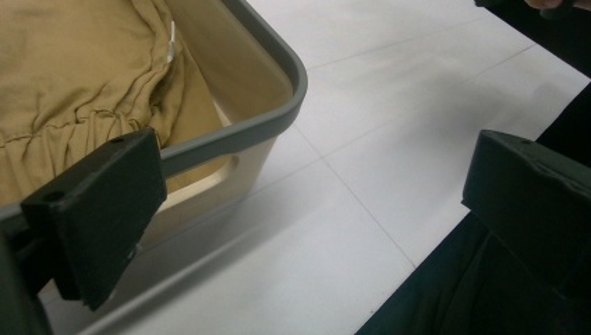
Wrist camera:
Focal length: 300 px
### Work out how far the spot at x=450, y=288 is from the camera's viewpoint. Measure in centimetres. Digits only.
25.1

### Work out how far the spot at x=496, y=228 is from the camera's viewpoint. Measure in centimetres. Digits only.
7.6

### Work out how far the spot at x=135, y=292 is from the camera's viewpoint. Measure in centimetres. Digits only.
15.6

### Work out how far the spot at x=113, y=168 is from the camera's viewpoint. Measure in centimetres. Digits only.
6.5

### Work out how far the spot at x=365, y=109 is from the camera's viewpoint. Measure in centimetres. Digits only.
29.9

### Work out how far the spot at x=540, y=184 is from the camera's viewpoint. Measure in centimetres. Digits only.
6.5

